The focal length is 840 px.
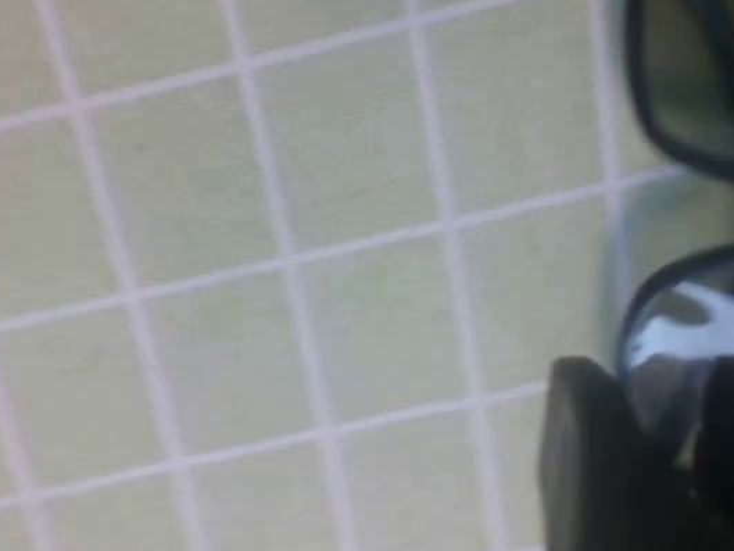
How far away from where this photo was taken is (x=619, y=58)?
8.17 inches

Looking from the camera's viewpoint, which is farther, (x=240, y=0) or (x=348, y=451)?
(x=348, y=451)

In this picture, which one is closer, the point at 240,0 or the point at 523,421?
the point at 240,0

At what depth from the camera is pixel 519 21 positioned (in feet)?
0.672

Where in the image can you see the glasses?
(697,75)

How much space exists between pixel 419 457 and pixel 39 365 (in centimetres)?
10.6

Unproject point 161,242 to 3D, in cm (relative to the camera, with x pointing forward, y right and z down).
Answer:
(21.7, -5.3, -0.9)

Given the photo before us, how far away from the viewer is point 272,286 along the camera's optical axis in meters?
0.221

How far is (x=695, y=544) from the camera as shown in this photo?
73 millimetres

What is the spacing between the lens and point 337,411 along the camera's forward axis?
0.230 metres

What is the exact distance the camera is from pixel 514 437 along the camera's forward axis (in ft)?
0.767

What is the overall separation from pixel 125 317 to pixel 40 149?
4.8 cm

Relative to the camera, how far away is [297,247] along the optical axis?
21.8 centimetres

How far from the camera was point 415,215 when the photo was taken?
8.54 inches

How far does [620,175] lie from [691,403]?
0.064 metres

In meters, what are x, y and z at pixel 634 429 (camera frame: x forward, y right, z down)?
(0.095, 0.030, 0.017)

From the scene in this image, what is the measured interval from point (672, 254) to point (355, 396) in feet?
0.297
